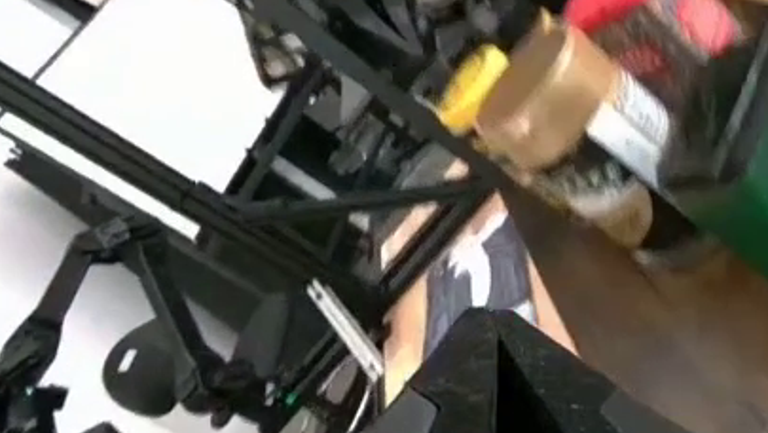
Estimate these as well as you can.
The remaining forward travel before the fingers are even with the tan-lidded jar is 10.7 centimeters.
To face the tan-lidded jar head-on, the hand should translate 3.4 centimeters right and 1.8 centimeters up.
